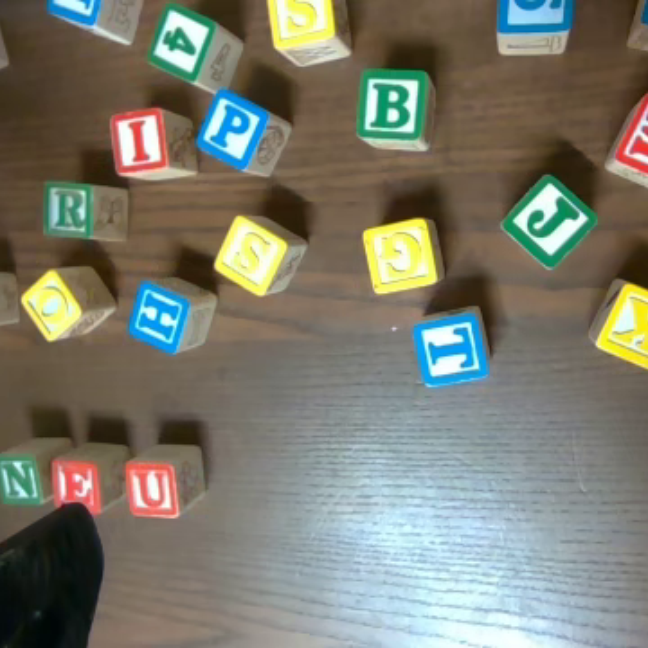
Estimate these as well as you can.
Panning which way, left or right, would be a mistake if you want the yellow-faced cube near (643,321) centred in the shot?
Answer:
left
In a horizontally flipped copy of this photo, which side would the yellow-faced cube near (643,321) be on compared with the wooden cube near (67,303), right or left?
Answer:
left
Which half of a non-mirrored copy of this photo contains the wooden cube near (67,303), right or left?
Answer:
left
